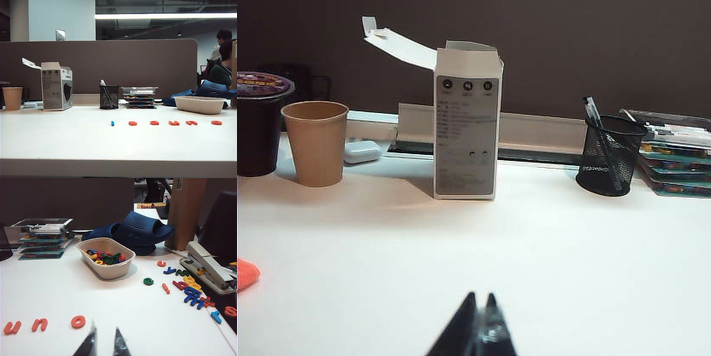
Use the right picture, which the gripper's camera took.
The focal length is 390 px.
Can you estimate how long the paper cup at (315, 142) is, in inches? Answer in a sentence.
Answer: Physically, the paper cup at (315, 142) is about 4.3 in in length.
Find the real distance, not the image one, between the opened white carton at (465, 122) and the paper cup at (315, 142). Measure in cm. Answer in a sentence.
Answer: Measured point to point, the opened white carton at (465, 122) and the paper cup at (315, 142) are 18.1 cm apart.
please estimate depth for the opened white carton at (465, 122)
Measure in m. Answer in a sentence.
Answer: Relative to the camera, the opened white carton at (465, 122) sits at a depth of 0.464 m.
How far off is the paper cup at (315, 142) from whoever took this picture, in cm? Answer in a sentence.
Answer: From where the picture was taken, the paper cup at (315, 142) is about 46.7 cm away.
